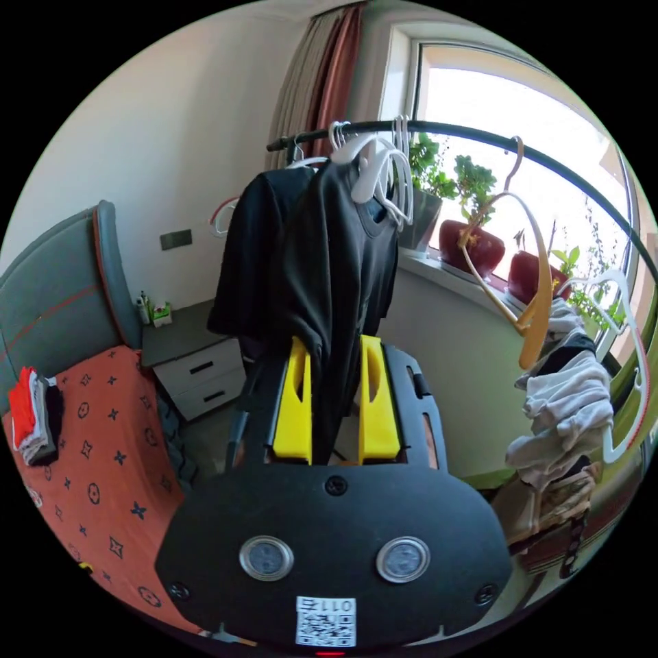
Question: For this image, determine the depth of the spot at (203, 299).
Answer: 1.064 m

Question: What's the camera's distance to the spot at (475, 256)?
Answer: 0.473 m

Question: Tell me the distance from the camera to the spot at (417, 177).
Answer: 0.536 m

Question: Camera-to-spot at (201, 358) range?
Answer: 0.805 m

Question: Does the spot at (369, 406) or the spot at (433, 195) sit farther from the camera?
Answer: the spot at (433, 195)

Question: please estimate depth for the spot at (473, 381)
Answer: 0.610 m

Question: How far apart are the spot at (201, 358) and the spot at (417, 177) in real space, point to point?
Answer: 1.215 m

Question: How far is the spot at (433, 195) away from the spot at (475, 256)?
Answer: 0.261 m

